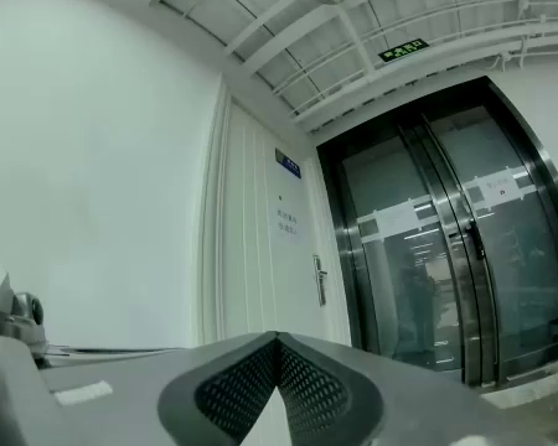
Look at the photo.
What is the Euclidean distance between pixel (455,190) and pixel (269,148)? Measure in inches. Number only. 55.8
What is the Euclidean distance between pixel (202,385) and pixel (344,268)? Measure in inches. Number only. 59.9
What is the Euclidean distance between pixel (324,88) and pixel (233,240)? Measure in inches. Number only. 64.6
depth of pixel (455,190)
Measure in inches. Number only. 43.2
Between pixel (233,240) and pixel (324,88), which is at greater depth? pixel (324,88)
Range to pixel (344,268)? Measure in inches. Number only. 56.4
